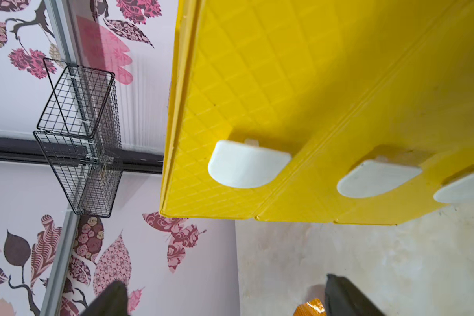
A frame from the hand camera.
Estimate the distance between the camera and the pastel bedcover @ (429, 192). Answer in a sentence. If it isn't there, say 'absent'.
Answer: absent
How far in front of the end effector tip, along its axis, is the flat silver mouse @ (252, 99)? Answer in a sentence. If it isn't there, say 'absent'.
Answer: absent
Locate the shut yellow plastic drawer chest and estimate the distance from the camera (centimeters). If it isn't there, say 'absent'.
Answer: (308, 58), 8.6cm
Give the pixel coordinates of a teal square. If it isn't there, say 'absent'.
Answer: absent
